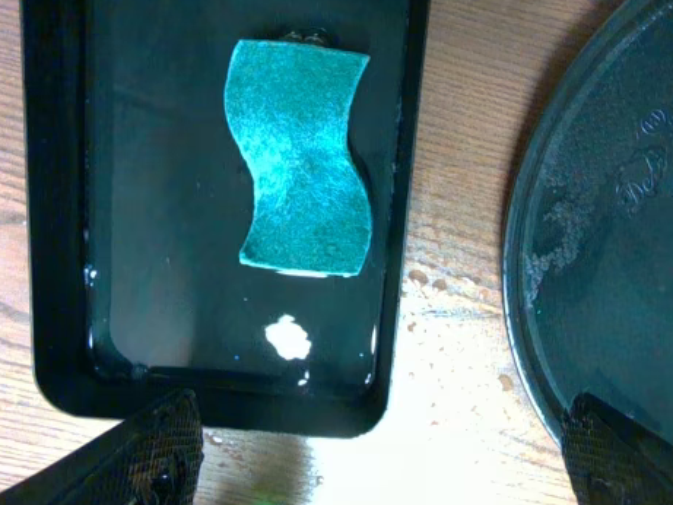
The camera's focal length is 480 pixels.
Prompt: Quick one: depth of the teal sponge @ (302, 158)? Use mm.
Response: 241 mm

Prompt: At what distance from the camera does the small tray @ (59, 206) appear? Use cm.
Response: 26.5 cm

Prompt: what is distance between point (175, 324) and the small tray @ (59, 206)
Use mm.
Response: 89 mm

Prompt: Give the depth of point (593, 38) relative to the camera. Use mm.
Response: 232 mm

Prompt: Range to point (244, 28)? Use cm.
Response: 25.8 cm

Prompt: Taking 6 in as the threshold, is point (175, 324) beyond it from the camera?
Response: yes

